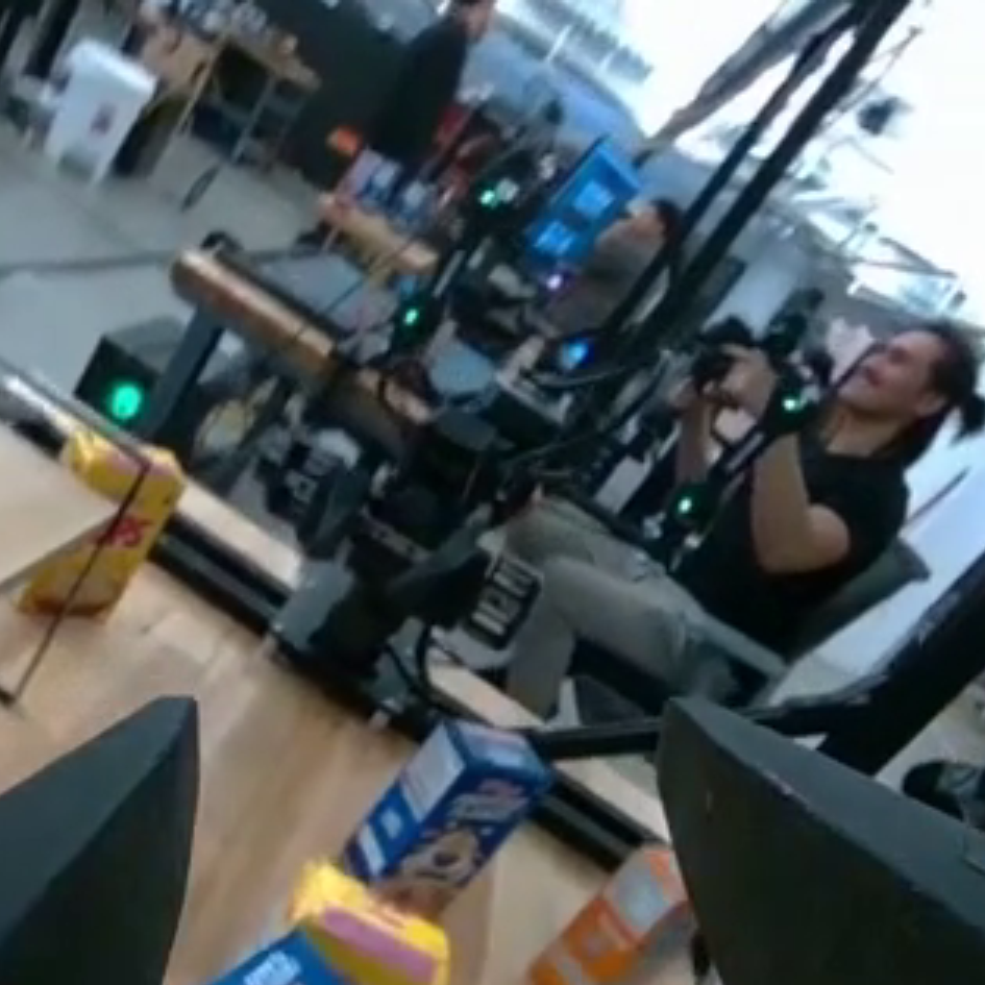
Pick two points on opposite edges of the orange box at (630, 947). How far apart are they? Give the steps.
True span ~ 6.2 cm
Opposite edges: (587, 905), (656, 973)
Span in the image = sqrt((656 - 587)**2 + (973 - 905)**2) = 97 px
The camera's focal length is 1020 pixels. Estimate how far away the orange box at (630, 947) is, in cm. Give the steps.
Depth = focal length * true span / span in the image = 1020 * 6.2 / 97 = 65.2 cm
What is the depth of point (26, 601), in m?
0.686
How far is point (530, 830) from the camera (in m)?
0.820
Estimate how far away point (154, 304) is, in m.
4.525
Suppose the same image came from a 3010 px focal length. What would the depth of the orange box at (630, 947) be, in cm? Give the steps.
Depth = focal length * true span / span in the image = 3010 * 6.2 / 97 = 192.4 cm
